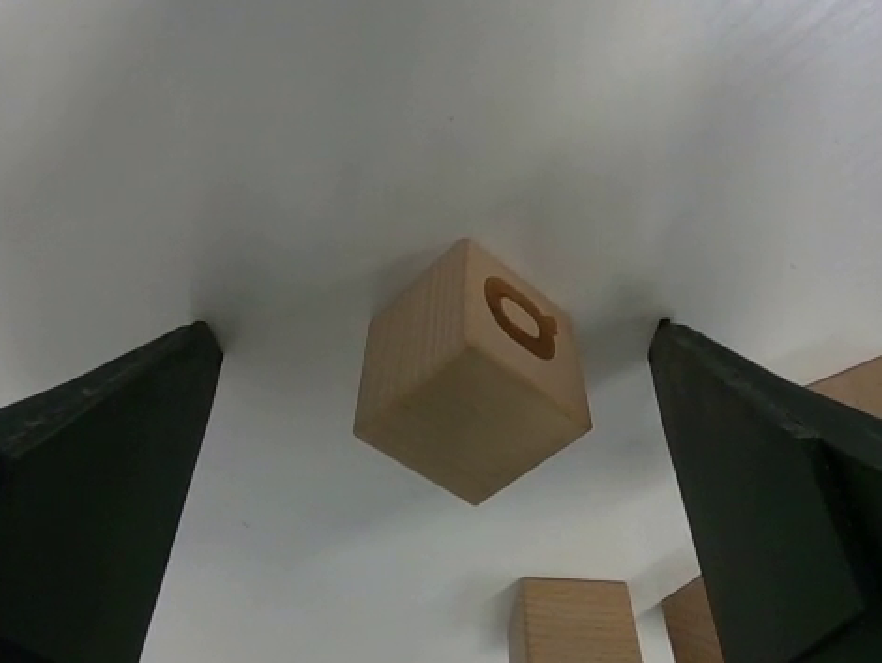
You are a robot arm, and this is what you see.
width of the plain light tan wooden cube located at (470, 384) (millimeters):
41
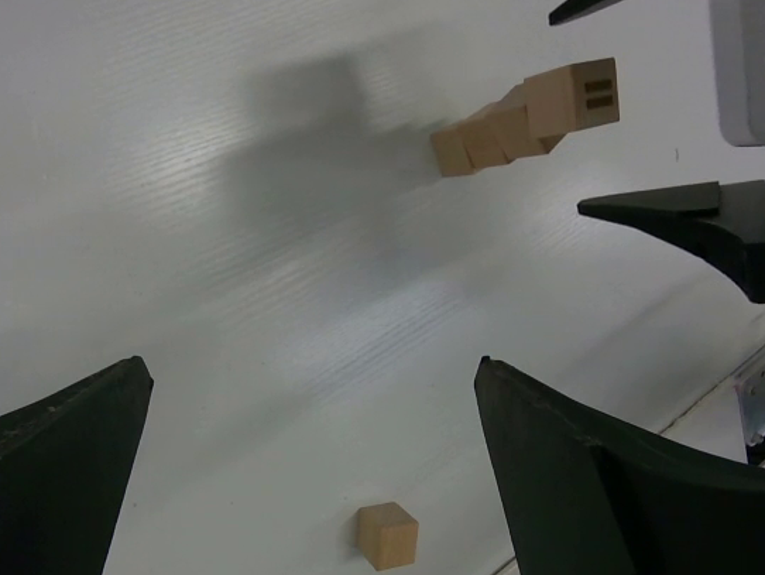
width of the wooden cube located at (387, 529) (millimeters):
40
